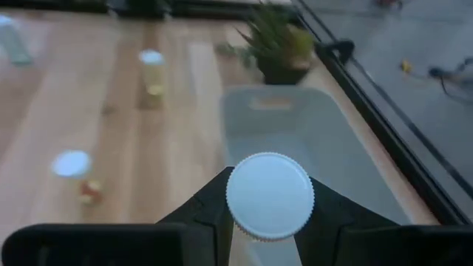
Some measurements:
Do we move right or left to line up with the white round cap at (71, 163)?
Left

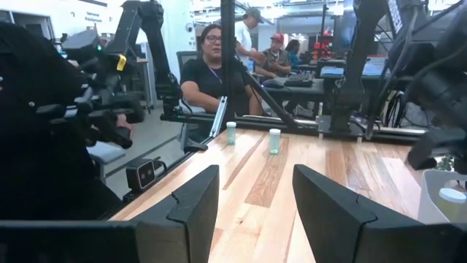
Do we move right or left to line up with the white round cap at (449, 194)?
Right

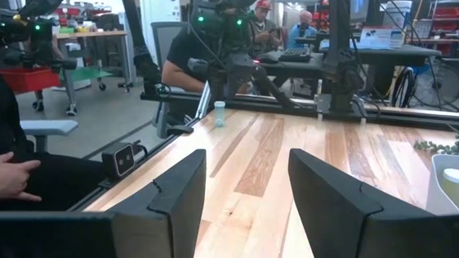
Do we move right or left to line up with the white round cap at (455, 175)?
Right

